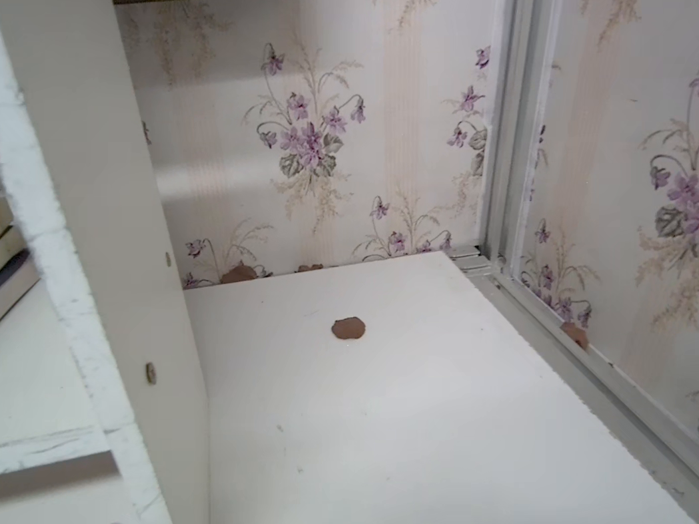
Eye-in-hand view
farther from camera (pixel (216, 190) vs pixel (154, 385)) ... Pixel (216, 190)
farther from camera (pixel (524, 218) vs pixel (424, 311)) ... Pixel (524, 218)
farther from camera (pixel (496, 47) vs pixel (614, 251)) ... Pixel (496, 47)
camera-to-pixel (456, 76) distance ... 19.5 in
